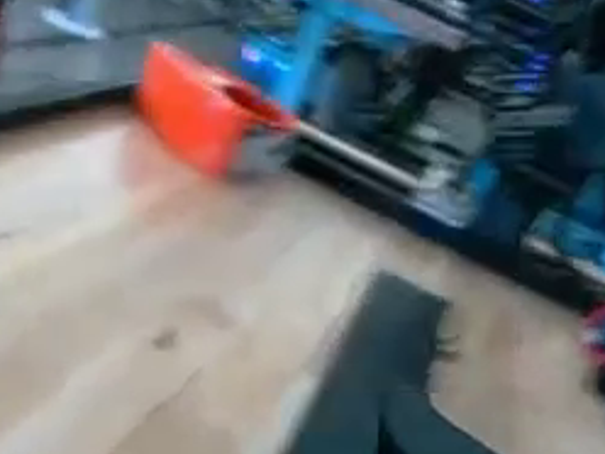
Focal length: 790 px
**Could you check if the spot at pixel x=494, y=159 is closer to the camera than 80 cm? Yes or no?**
yes

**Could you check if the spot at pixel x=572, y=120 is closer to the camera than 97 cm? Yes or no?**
yes

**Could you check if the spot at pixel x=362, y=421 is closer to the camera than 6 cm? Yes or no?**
no

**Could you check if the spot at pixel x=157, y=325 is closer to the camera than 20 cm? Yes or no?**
no

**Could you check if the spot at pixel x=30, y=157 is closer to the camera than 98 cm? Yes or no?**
yes

